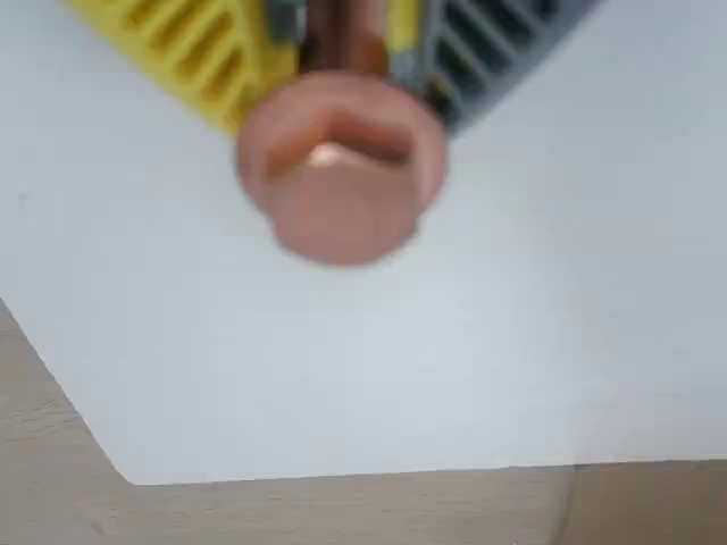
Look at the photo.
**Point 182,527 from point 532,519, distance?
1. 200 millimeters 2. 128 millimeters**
1

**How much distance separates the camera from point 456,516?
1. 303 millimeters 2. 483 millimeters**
1

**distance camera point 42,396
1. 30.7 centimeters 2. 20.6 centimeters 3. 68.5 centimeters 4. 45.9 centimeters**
1

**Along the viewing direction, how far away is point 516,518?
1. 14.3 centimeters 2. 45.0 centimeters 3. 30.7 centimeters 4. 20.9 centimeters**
3

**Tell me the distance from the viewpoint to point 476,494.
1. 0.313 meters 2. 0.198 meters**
1

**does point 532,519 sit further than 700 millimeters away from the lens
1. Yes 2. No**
2

